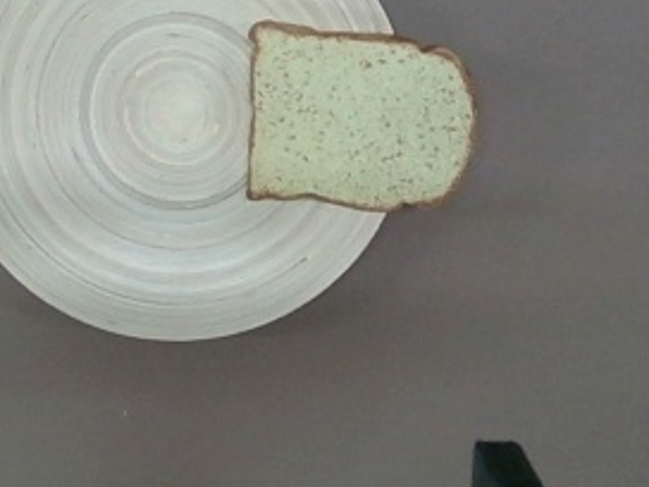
<question>In this wrist photo, which way must the pale wooden plate at (89, 122) be shifted sideways to sit at the horizontal centre? Return JSON.</question>
<answer>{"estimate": "right"}</answer>
<question>Given that the bread won't move, must the pale wooden plate at (89, 122) go left or right to reach it? Return JSON.</question>
<answer>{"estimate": "right"}</answer>
<question>Does the bread measure more than 8.8 centimeters in width? Return JSON.</question>
<answer>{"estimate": true}</answer>
